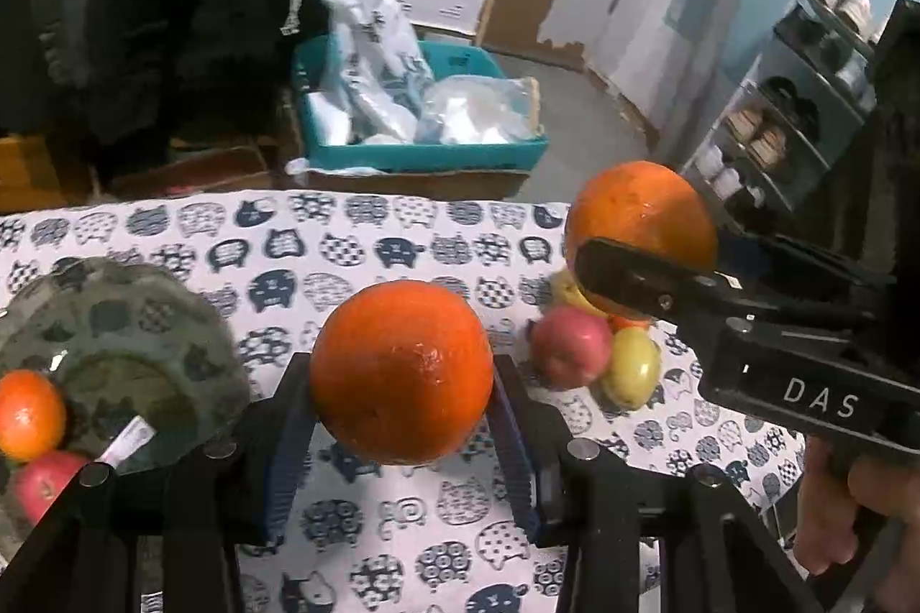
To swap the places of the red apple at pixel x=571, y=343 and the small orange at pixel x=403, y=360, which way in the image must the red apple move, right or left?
left
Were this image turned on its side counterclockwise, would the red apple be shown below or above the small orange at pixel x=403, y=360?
above
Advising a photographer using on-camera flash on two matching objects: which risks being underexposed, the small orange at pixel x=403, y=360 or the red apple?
the red apple
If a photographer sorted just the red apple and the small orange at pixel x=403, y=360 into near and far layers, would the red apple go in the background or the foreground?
the background
